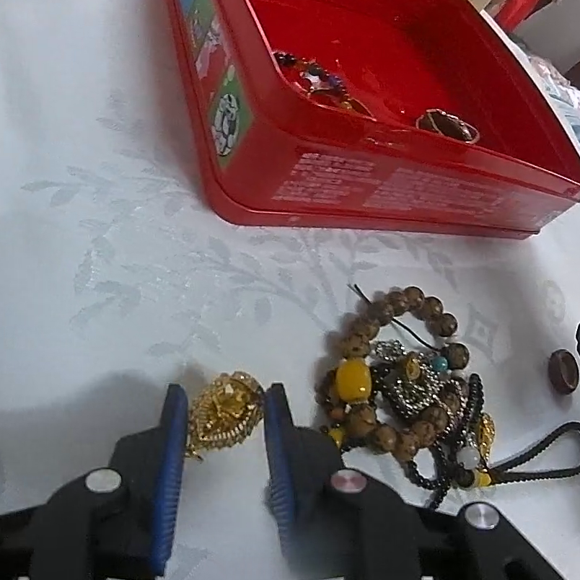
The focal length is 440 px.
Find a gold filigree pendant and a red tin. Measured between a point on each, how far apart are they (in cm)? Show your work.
Gold filigree pendant: pixel (226, 412), depth ~ 12.8 cm
Red tin: pixel (367, 186), depth ~ 16.5 cm
Offset in the image plane ~ 9.5 cm
Depth offset = 16.5 - 12.8 = 3.7 cm
Straight-line distance = sqrt(offset in the image plane**2 + depth offset**2) = sqrt(9.5**2 + 3.7**2) = 10.2 cm
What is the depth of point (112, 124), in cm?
17.7
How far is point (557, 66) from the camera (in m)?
1.939
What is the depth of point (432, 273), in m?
0.208
